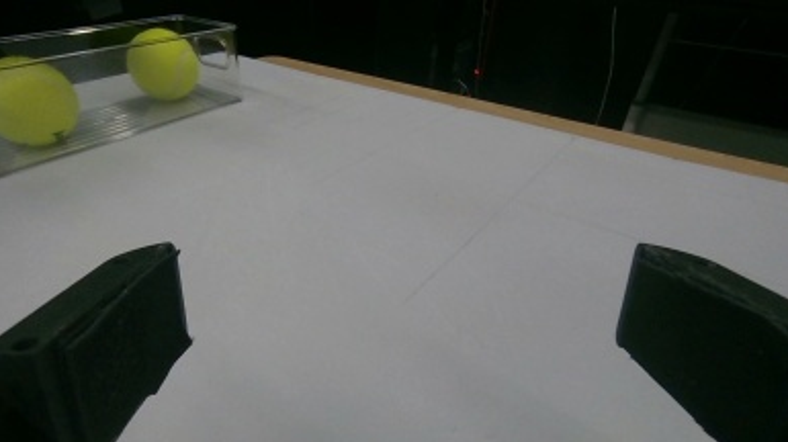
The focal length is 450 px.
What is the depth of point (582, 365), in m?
0.186
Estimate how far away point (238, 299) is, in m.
0.217
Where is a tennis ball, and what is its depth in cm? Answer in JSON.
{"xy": [25, 97], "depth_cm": 31.1}
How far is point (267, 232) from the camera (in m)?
0.266
